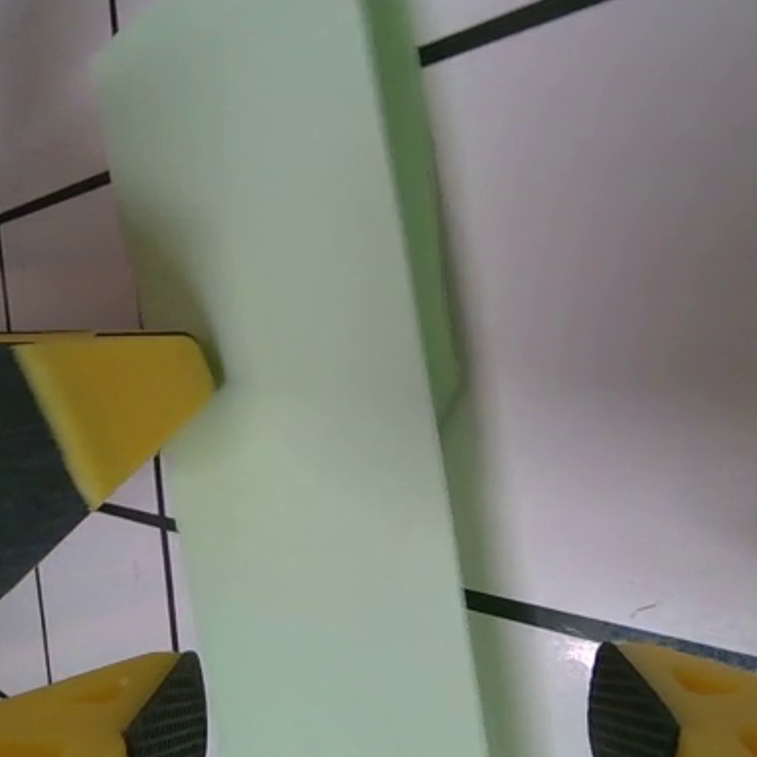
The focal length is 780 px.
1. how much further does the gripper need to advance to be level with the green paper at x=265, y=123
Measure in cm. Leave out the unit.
11.4
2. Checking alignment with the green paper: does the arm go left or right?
left
